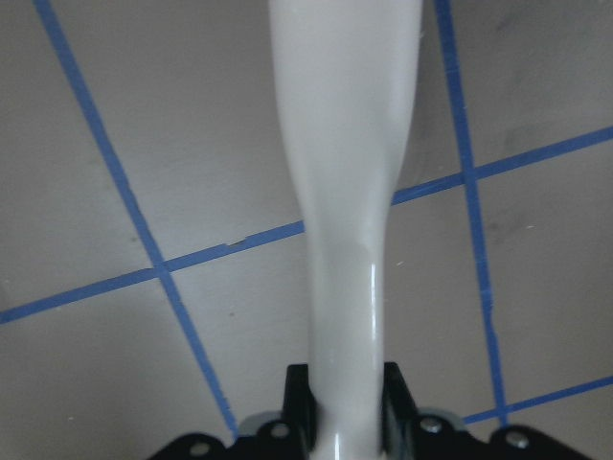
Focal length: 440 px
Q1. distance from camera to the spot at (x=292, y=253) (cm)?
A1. roughly 34.7 centimetres

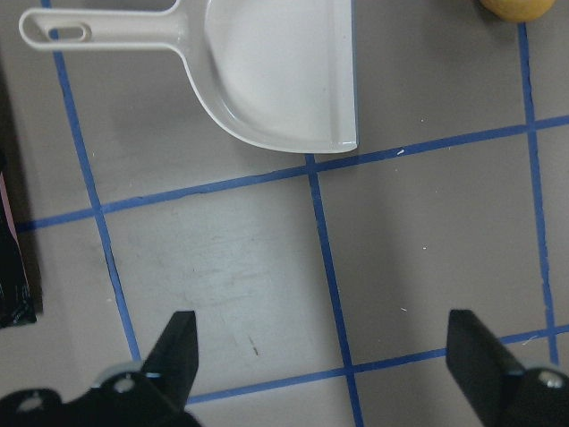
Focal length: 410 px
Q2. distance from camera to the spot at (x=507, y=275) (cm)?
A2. roughly 44.9 centimetres

